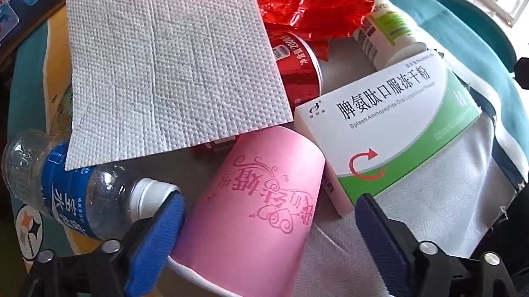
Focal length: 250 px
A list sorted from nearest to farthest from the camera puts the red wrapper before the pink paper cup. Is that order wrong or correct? wrong
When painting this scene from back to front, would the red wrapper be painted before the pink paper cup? yes
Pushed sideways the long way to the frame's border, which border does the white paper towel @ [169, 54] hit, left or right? right
